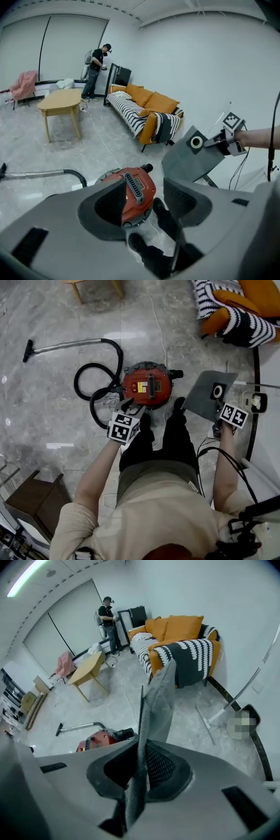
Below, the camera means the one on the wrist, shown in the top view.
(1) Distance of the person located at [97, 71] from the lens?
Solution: The person located at [97, 71] is at a depth of 1718 millimetres.
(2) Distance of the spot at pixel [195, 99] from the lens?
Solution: The spot at pixel [195, 99] is at a depth of 1004 millimetres.
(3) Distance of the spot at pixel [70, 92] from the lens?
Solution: The spot at pixel [70, 92] is at a depth of 940 millimetres.
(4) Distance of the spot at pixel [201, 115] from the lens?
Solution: The spot at pixel [201, 115] is at a depth of 981 millimetres.
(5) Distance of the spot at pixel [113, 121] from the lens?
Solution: The spot at pixel [113, 121] is at a depth of 1506 millimetres.
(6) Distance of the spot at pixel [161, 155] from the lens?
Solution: The spot at pixel [161, 155] is at a depth of 1197 millimetres.
